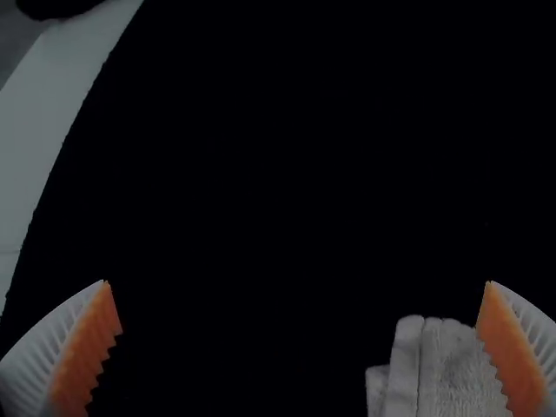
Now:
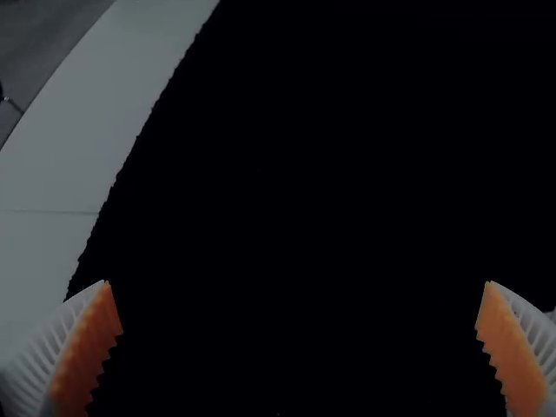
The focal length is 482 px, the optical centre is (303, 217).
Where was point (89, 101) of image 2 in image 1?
[13, 142]
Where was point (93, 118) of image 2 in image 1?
[16, 159]
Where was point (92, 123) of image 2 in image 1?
[15, 164]
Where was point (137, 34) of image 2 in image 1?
[56, 70]
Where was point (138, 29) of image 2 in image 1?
[57, 65]
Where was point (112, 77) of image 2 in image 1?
[33, 116]
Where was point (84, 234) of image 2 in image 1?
[12, 271]
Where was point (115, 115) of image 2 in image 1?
[34, 154]
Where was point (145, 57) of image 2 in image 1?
[61, 93]
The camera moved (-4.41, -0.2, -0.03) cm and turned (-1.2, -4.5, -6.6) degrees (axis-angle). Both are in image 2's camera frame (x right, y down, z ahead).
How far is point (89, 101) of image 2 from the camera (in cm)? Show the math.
In image 1: (13, 142)
Lens distortion: too large to triangulate
Estimated depth ≈ 43.9 cm
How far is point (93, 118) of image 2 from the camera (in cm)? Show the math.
In image 1: (16, 159)
Lens distortion: too large to triangulate
Estimated depth ≈ 41.8 cm
